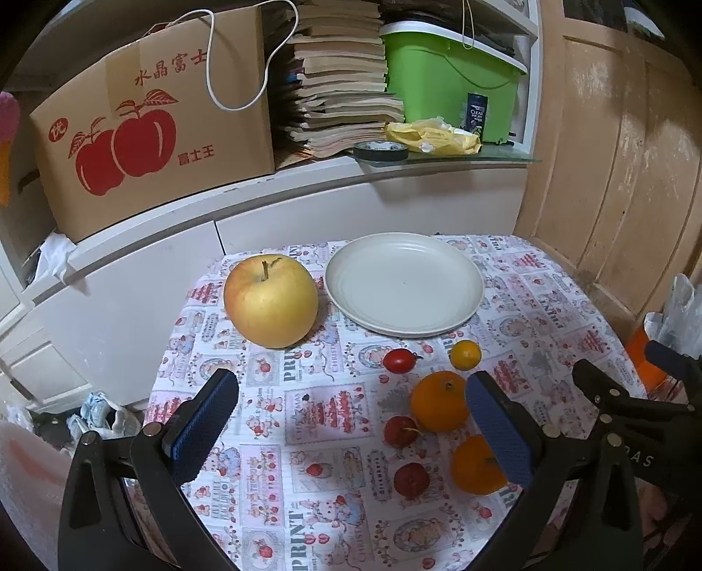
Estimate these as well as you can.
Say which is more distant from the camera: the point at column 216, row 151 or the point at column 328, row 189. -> The point at column 328, row 189 is further.
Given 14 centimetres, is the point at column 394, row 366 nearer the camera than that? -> Nope.
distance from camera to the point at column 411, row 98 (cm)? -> Roughly 42.5 centimetres from the viewpoint.
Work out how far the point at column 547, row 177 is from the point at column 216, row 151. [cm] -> It's about 100.2 centimetres.
